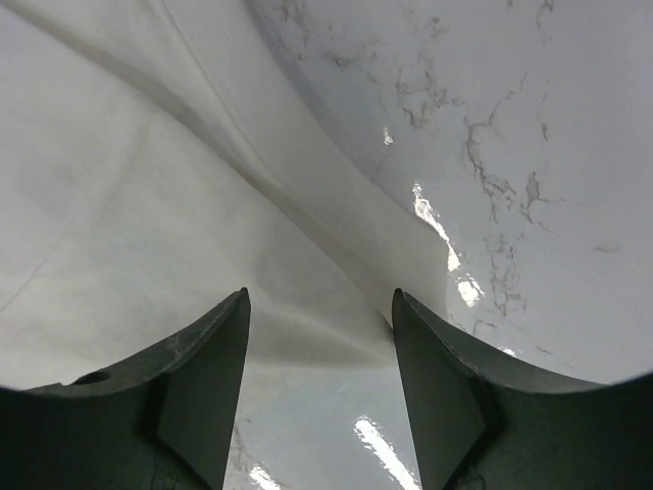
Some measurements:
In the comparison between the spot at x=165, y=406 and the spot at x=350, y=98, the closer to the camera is the spot at x=165, y=406.
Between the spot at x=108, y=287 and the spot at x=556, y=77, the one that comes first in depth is the spot at x=556, y=77.
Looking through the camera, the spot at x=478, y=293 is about 0.166 m away.
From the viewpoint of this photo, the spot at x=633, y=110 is 0.141 m away.
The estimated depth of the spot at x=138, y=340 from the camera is 0.179 m.
